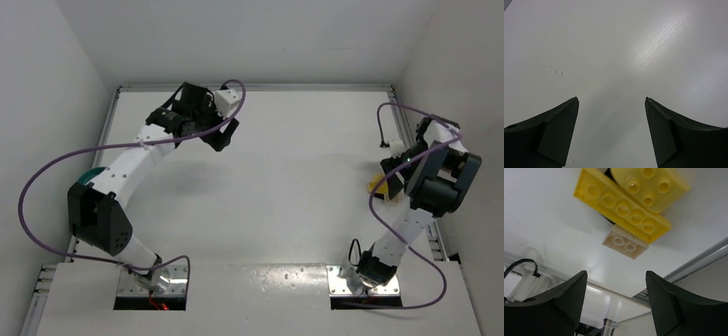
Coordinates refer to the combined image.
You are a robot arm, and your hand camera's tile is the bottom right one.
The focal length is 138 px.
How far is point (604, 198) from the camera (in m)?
0.12
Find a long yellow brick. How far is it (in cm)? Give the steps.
Position in the image: (621, 208)
Edges: (579, 178), (663, 234)
Apparent size = sqrt((663 - 579)^2 + (234 - 178)^2) = 101 px
Physical size: about 9.3 cm
Distance from the camera = focal length * physical size / apparent size = 138 * 9.3 / 101 = 12.7 cm
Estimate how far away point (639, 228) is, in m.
0.15
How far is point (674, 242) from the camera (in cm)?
17.1
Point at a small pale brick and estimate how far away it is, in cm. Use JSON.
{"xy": [624, 242], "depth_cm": 15.8}
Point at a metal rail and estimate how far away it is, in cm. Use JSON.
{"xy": [700, 262], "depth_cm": 20.8}
